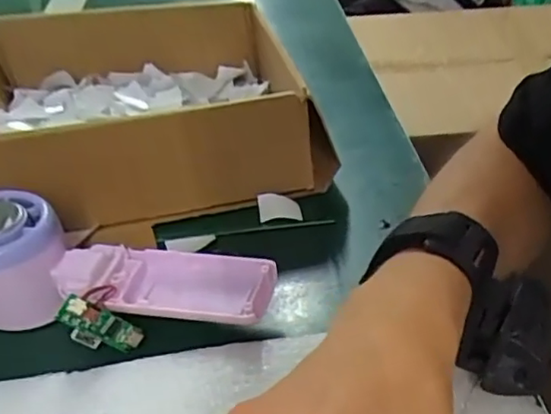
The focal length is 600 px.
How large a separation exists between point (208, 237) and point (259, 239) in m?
0.03

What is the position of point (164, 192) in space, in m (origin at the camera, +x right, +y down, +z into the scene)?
(-0.066, -0.007, 0.416)

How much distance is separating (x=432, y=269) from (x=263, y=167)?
0.19 m

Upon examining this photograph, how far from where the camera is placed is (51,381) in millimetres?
308

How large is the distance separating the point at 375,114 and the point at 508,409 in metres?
0.33

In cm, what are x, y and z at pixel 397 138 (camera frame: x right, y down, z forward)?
(10.1, -5.6, 49.7)

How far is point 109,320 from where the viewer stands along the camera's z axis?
0.32 meters

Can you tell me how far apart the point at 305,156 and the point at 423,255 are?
17.9cm

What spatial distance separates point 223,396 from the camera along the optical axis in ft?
0.93

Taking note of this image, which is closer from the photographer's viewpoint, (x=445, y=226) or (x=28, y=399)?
(x=445, y=226)

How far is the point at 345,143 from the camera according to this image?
489mm

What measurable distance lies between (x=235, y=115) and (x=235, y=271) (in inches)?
4.18

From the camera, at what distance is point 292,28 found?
682 mm

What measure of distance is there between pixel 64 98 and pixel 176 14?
12.0 cm

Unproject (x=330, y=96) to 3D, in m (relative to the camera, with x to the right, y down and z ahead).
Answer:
(0.055, -0.099, 0.574)

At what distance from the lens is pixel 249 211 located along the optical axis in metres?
0.43

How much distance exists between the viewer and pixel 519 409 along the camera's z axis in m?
0.25

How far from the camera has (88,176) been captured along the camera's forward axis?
0.40 meters

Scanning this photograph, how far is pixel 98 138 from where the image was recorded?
38.6 cm
